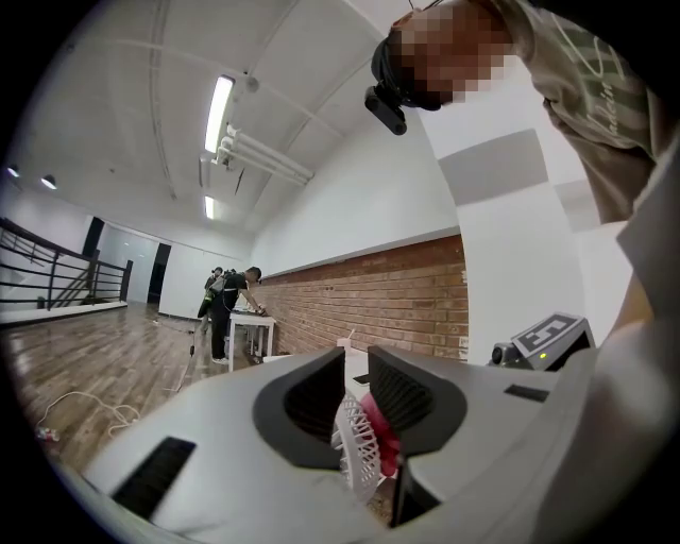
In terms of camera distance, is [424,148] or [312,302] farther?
[312,302]

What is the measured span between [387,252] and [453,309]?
1.731 ft

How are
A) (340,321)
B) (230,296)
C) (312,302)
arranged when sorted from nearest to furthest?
(340,321) < (312,302) < (230,296)

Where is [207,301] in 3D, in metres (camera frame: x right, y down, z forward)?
(-2.005, 0.478, 1.714)

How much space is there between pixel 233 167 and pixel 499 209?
3.07 metres

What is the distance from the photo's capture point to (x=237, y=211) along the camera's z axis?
3332 millimetres

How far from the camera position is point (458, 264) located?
70.5 cm

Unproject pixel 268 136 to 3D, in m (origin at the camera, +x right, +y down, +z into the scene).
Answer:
(-1.164, -1.752, 1.654)

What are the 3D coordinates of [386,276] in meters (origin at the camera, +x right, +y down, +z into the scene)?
(0.199, 0.066, 0.996)

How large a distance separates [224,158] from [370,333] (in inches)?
111.20

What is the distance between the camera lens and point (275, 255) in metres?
2.38

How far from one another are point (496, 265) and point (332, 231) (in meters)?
1.15

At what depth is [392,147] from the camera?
102.6 centimetres

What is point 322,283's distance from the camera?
148.5 centimetres

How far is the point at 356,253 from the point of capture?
3.589 ft

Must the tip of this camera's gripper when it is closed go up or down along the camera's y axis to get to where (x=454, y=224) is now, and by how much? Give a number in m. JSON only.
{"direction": "up", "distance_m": 0.237}

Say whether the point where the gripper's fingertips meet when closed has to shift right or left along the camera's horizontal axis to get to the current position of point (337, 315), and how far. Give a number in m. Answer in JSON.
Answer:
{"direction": "left", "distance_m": 0.145}

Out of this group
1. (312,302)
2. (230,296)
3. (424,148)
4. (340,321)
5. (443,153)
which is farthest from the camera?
(230,296)

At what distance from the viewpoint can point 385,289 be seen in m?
0.98

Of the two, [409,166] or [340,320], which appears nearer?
[409,166]

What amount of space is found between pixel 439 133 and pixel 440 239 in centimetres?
51.9

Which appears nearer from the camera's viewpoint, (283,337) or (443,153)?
(443,153)

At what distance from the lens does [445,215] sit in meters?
0.67

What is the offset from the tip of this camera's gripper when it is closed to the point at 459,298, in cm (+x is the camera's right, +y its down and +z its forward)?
(48.4, 9.7, 55.9)

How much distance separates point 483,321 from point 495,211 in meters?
0.40

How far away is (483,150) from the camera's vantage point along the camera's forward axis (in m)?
0.40

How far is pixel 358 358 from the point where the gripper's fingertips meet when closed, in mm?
863
